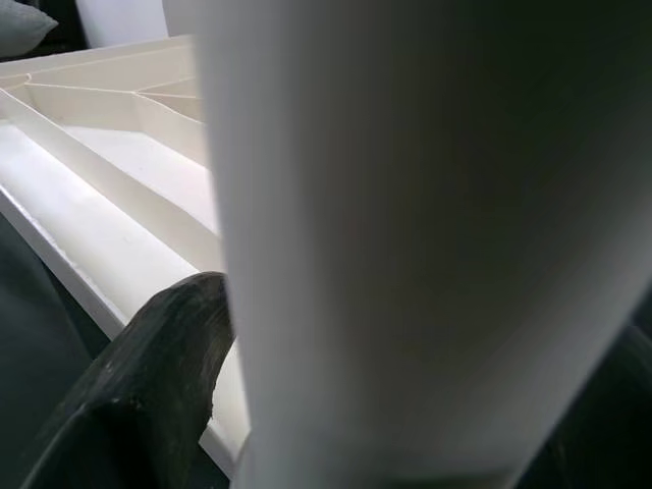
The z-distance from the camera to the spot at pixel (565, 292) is 5.9 centimetres.
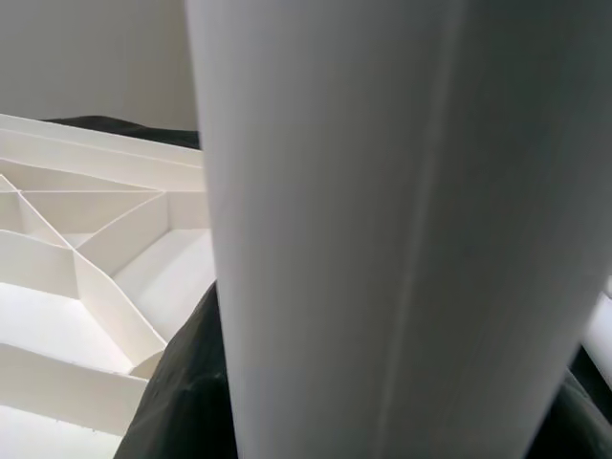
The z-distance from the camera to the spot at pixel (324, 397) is 6.2 centimetres.
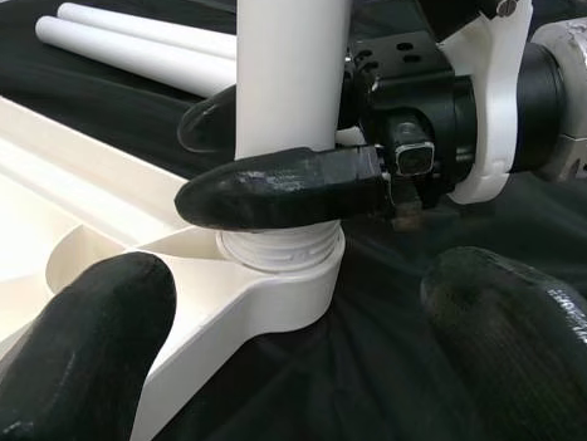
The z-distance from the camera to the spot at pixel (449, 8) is 14.8 centimetres.
